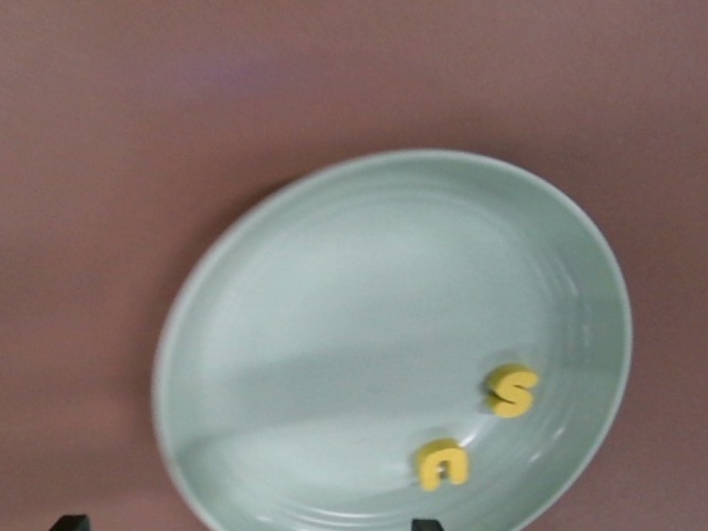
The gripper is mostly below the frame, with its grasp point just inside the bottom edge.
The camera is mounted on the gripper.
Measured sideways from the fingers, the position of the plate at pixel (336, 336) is 3.1 centimeters to the right.
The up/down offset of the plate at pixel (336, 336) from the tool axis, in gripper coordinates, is 5.0 centimeters up.
